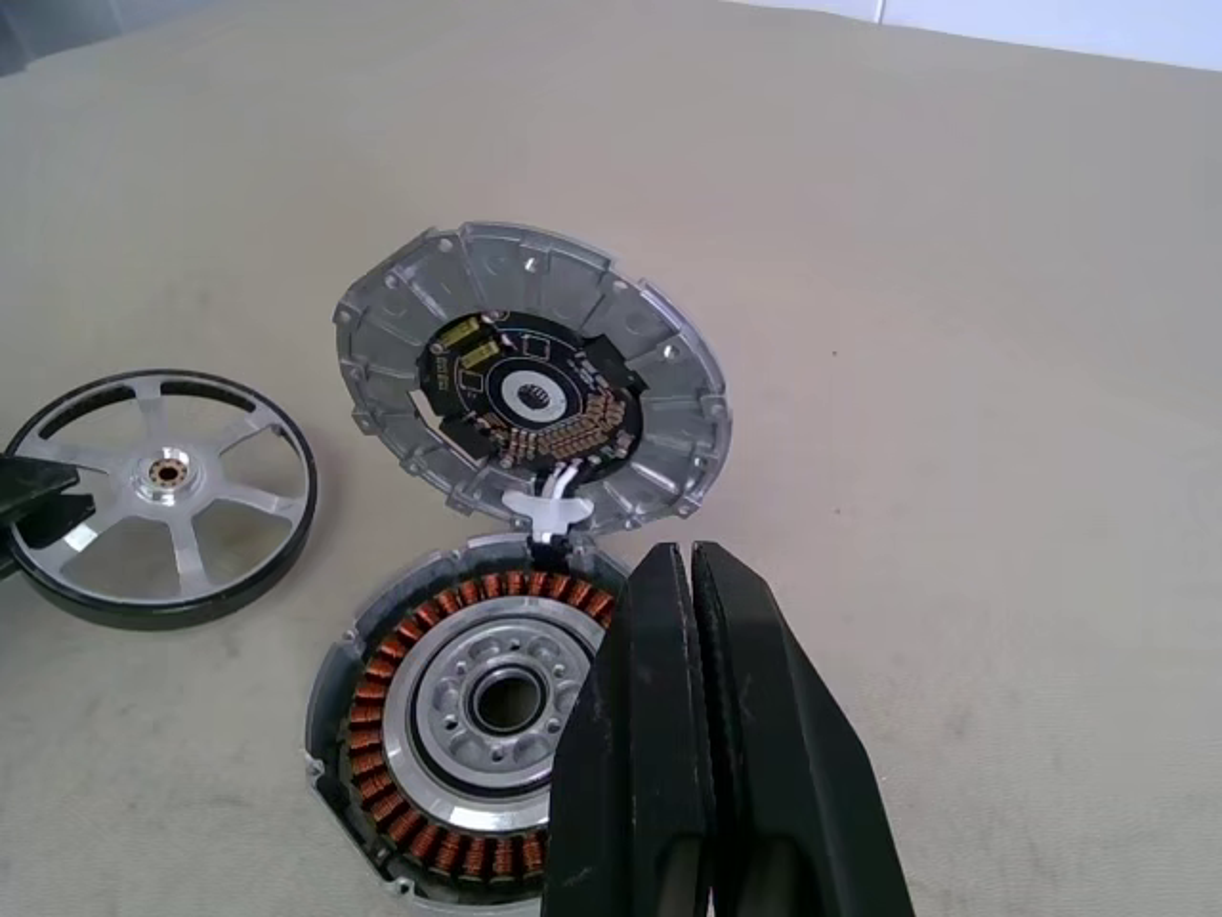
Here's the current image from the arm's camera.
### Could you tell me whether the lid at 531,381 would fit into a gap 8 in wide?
Yes.

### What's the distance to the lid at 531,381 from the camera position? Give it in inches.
6.7 in.

